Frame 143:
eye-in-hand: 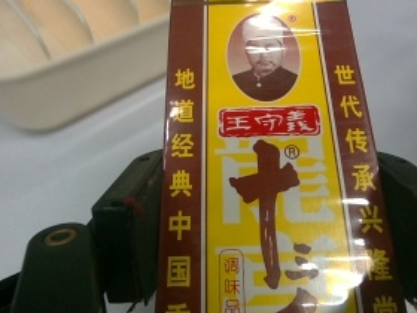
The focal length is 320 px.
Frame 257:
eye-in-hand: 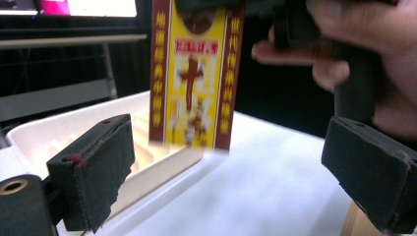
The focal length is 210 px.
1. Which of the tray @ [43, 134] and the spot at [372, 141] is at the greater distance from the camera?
tray @ [43, 134]
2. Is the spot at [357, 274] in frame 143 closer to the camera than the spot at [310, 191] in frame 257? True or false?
True.
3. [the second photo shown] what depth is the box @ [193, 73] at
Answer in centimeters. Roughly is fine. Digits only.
14
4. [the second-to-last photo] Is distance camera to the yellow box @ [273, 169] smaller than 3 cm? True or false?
False.
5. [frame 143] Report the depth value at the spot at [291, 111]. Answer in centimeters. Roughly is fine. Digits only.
8
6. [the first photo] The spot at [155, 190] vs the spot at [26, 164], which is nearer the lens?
spot at [155, 190]
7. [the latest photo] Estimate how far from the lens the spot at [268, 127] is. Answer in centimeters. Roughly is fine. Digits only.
49
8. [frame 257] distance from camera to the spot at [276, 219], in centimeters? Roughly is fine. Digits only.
26
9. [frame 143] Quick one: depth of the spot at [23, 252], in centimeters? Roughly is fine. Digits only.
17
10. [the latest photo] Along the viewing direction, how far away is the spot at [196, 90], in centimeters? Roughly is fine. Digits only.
14
